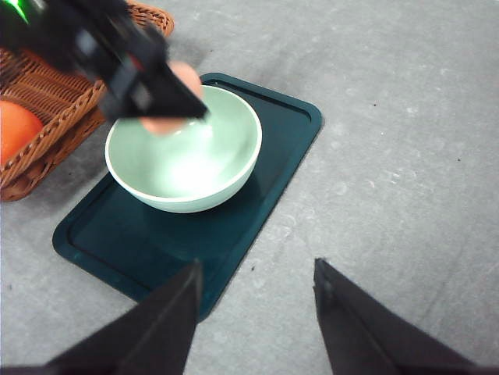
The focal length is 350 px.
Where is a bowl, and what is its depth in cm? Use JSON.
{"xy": [185, 171], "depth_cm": 35.1}
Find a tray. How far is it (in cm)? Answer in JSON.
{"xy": [130, 244], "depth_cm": 31.7}
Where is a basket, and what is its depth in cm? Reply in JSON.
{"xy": [63, 101], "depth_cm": 42.1}
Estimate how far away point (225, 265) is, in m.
0.299
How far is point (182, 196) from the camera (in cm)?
33.6
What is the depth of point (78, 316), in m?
0.286
